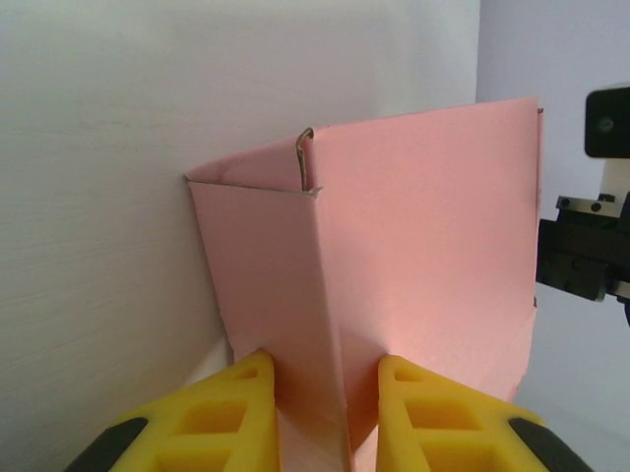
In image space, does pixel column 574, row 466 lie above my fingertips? no
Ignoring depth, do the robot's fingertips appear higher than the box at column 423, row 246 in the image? no
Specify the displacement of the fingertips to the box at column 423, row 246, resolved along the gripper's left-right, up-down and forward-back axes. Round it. 3 cm to the right, 3 cm up, 2 cm forward
